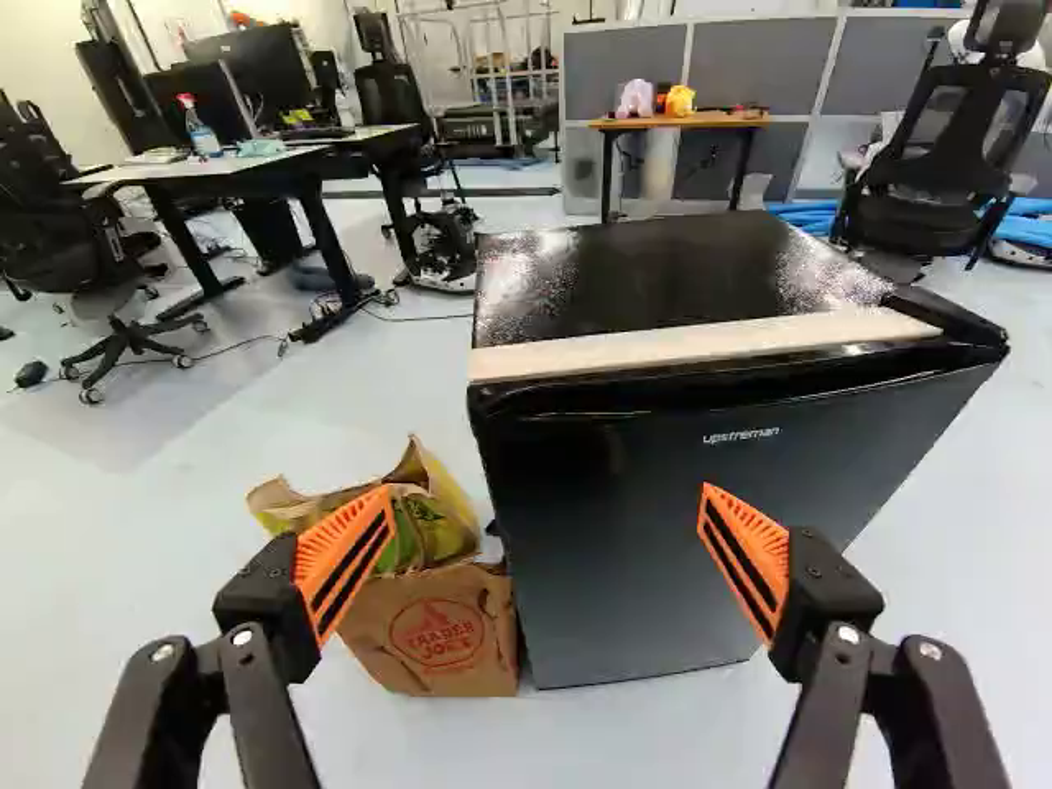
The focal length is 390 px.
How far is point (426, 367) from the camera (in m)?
1.703
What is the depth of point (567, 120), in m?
2.767
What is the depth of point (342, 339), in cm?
192.9
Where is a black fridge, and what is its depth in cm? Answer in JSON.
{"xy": [659, 357], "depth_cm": 32.5}
